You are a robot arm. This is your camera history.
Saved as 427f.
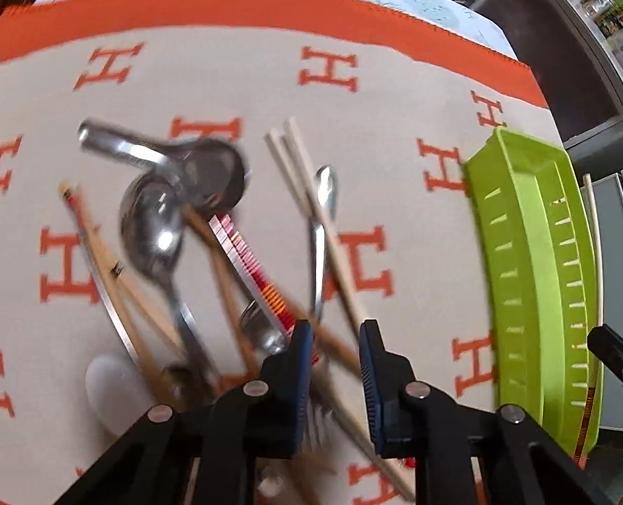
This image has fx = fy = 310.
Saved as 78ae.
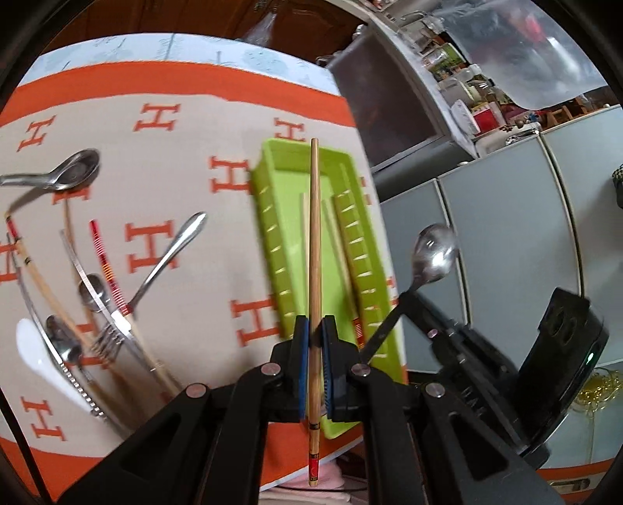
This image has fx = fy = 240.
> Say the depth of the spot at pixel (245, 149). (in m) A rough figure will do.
0.25
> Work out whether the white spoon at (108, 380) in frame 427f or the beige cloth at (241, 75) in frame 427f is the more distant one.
beige cloth
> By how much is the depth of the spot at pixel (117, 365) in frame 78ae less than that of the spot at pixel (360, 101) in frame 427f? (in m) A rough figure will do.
0.08
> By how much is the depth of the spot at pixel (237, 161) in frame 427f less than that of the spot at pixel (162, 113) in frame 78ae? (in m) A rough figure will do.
0.03
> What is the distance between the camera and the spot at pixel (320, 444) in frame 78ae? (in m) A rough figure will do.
0.23
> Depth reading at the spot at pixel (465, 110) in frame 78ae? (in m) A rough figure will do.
0.46
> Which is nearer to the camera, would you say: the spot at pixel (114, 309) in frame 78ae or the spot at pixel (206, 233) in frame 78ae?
spot at pixel (114, 309) in frame 78ae
